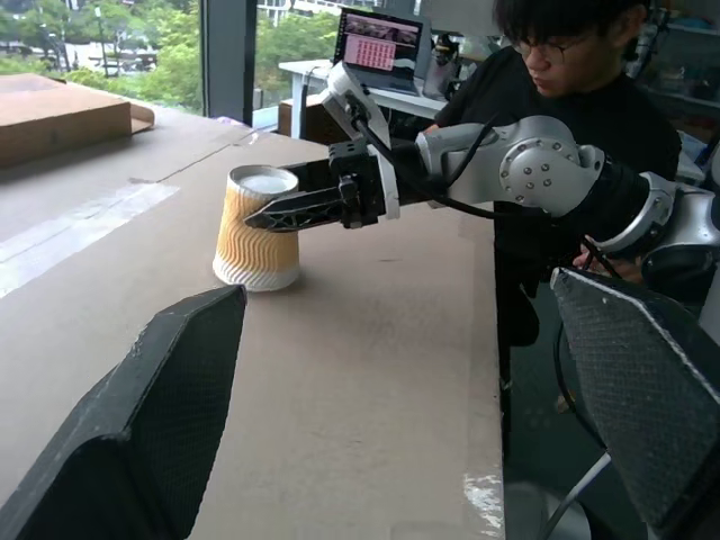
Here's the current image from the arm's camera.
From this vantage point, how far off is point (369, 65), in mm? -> 1283mm
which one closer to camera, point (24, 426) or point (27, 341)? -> point (24, 426)
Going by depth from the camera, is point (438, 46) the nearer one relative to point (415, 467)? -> no
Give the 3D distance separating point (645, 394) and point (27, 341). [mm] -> 326mm
